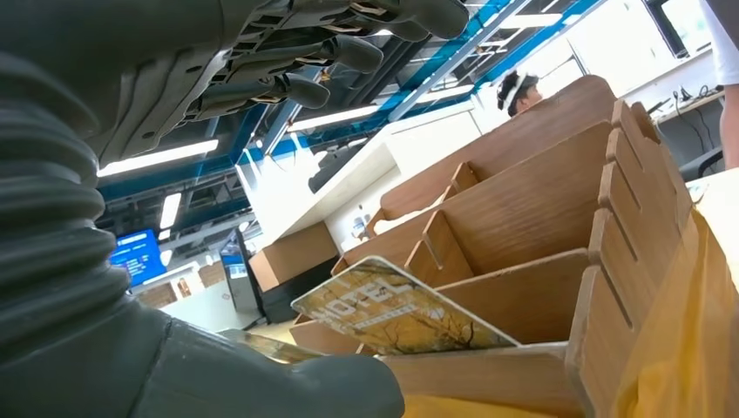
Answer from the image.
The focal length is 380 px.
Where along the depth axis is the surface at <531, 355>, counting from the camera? Roughly 9.5 centimetres
